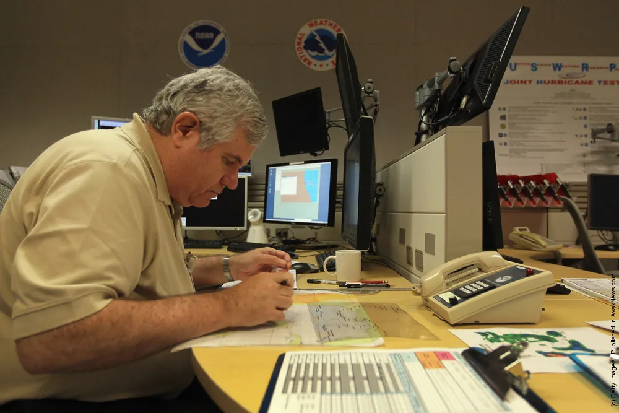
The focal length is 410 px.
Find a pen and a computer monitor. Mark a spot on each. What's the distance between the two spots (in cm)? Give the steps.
Pen: pixel (363, 285), depth ≈ 101.3 cm
Computer monitor: pixel (359, 186), depth ≈ 106.4 cm
Difference in the image plane ≈ 24.8 cm
Depth difference = 106.4 − 101.3 = 5.1 cm
Distance = √(difference in the image plane² + depth difference²) = √(24.8² + 5.1²) = 25.3 cm
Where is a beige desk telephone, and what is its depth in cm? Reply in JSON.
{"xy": [485, 290], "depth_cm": 73.9}
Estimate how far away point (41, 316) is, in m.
0.590
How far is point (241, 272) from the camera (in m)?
0.981
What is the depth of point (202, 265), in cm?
103.6
